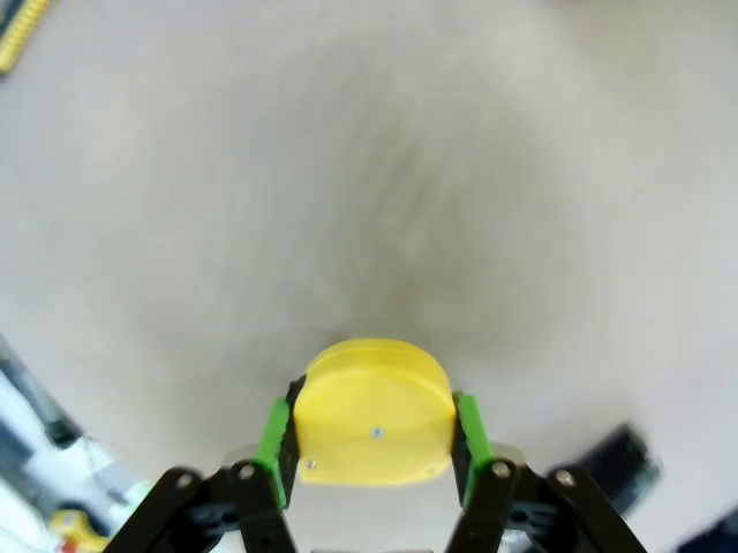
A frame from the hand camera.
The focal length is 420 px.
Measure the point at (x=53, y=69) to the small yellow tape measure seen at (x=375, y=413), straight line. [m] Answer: 0.20 meters
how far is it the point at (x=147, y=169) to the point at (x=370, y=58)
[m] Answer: 0.10 meters
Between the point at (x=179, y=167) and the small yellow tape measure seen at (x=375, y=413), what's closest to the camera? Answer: the small yellow tape measure seen at (x=375, y=413)
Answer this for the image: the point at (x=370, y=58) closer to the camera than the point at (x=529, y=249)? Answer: yes
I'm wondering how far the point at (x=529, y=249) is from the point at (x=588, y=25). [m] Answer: 0.09 meters
